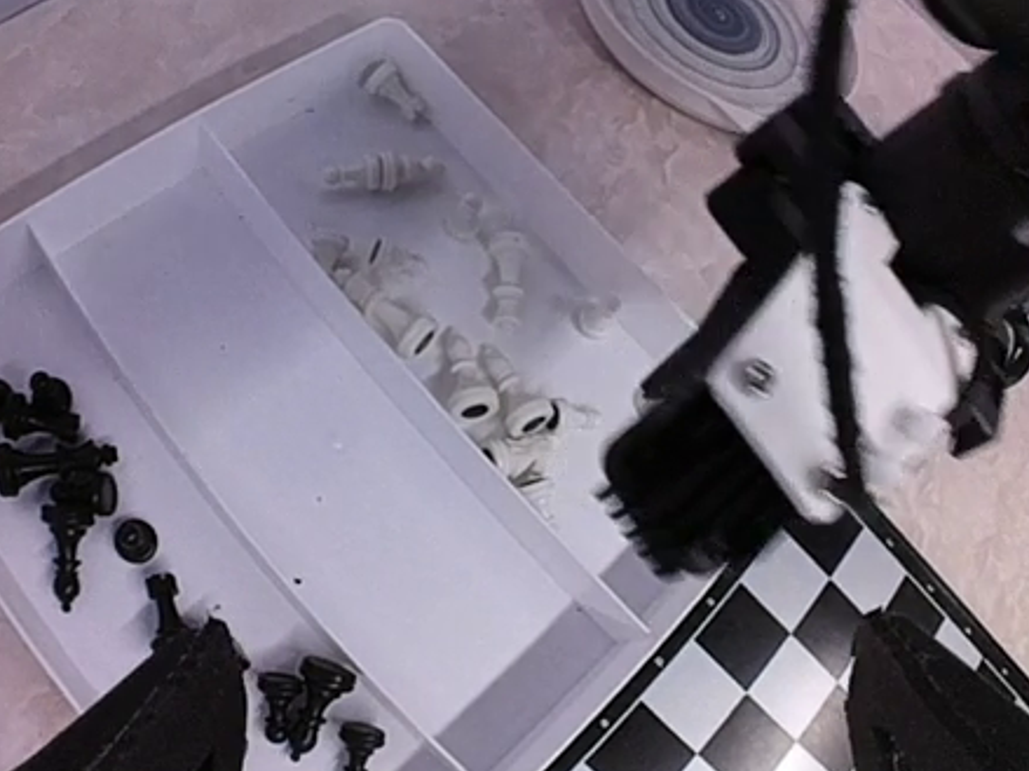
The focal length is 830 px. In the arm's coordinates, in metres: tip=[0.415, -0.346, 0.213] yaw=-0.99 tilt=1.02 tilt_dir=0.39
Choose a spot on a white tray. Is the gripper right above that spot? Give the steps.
White tray: at (324, 507)
Where the gripper would land: (370, 694)
Error right in the image ≈ -0.020 m
Error up in the image ≈ 0.068 m
Image right, in the arm's axes = (cos(yaw), sin(yaw)) = (cos(-0.99), sin(-0.99)) = (0.549, -0.836)
Image up, in the arm's axes = (-sin(yaw), cos(yaw)) = (0.836, 0.549)
Move = error right × image right + error up × image up = -0.020 × (0.549, -0.836) + 0.068 × (0.836, 0.549) = (0.046, 0.054) m
New position = tip + move = (0.415, -0.346) + (0.046, 0.054) = (0.461, -0.292) m
Length of the move = √(0.046² + 0.054²) = 0.071 m
Lined up (within 0.02 m)? 0.071 ≥ 0.02, so no
